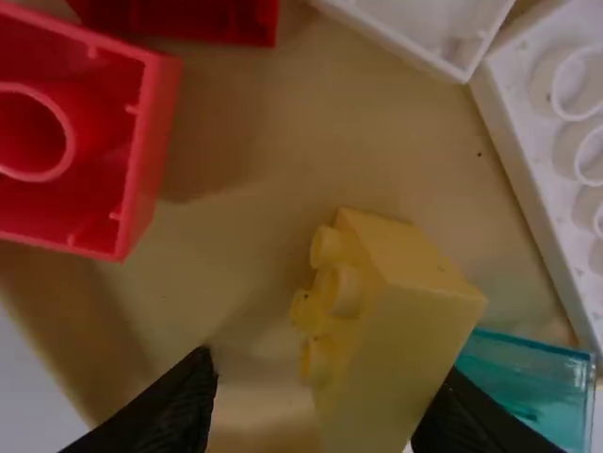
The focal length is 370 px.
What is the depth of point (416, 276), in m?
0.062
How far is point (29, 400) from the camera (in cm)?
9.5
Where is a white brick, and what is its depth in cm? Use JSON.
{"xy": [556, 160], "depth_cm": 7.2}
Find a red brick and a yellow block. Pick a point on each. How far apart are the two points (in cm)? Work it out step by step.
Red brick: at (142, 142), depth ≈ 5.1 cm
Yellow block: at (396, 312), depth ≈ 6.0 cm
Difference in the image plane ≈ 4.5 cm
Depth difference = 6.0 - 5.1 = 0.9 cm
Distance = √(difference in the image plane² + depth difference²) = √(4.5² + 0.9²) = 4.6 cm
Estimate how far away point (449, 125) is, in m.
0.078
